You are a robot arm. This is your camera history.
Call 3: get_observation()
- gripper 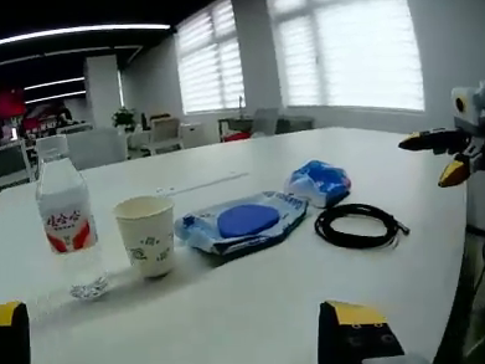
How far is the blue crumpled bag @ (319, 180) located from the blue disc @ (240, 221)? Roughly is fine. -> 8 inches.
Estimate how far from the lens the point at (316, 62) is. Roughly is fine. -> 103 inches.
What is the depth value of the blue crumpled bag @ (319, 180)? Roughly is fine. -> 21 inches.
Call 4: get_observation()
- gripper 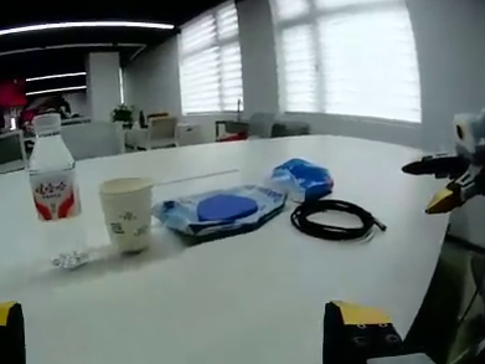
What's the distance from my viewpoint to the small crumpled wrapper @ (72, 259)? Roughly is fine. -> 10 inches.
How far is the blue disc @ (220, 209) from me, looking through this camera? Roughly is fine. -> 16 inches.
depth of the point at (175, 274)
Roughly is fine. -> 10 inches.
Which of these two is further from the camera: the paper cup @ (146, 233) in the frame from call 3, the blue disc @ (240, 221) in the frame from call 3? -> The blue disc.
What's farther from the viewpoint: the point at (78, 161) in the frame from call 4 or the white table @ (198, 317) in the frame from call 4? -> The point at (78, 161) in the frame from call 4.
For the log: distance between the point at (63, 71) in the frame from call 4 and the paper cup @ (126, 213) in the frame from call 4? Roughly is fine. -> 254 inches.
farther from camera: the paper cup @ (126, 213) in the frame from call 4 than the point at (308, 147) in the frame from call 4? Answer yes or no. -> No.
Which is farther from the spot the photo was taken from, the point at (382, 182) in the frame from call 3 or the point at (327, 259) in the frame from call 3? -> The point at (382, 182) in the frame from call 3.
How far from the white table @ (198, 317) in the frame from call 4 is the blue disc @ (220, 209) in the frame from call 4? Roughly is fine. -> 9 inches.
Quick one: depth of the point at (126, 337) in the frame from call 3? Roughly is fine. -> 7 inches.
